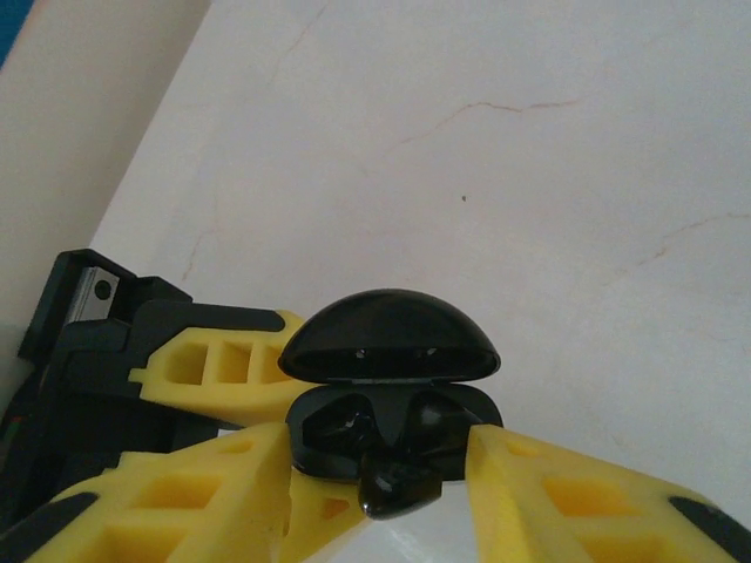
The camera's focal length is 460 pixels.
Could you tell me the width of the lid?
About 0.021m.

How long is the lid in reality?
Somewhere around 0.040m.

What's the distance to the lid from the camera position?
Around 0.093m.

